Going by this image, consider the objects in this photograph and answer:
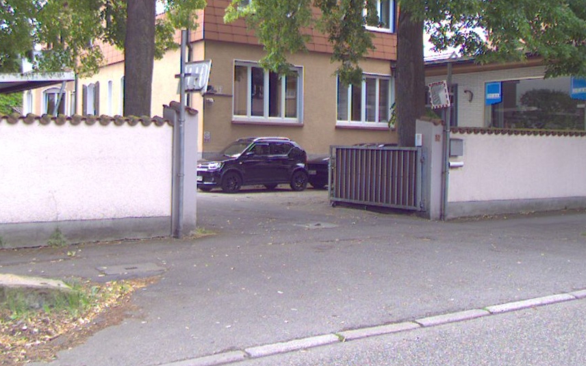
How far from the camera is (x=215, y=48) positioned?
2111 centimetres

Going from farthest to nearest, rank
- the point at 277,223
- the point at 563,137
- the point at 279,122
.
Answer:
the point at 279,122 > the point at 563,137 > the point at 277,223

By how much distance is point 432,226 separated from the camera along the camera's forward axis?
11818 millimetres

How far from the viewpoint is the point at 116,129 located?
379 inches

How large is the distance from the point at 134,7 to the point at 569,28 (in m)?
8.27

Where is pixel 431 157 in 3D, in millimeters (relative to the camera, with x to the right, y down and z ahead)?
(2690, -504, 13632)

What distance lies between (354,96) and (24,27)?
16883 millimetres

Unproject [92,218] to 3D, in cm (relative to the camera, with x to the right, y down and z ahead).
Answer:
(-289, 50, 950)

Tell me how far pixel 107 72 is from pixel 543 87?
18.7 meters

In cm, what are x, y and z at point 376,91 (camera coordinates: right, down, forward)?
(317, -339, 2621)

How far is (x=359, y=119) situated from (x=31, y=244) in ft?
57.6

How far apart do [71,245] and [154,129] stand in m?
2.14

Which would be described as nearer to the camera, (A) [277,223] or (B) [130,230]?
(B) [130,230]

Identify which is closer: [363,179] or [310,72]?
[363,179]

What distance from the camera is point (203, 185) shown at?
20.3m

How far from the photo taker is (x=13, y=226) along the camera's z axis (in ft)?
28.8

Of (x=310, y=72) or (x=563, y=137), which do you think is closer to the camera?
(x=563, y=137)

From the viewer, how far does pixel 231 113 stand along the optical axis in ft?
71.3

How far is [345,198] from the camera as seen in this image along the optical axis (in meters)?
15.3

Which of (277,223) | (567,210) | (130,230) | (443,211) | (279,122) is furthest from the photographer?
(279,122)

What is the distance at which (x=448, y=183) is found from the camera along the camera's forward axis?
14.1 metres

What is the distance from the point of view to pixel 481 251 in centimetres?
974

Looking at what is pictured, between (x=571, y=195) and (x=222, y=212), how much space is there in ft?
28.6
